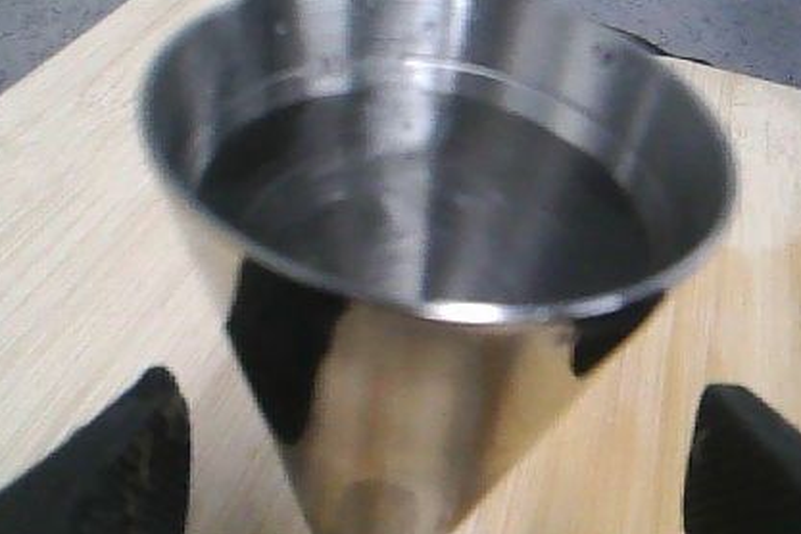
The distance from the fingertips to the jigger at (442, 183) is 4.0cm.
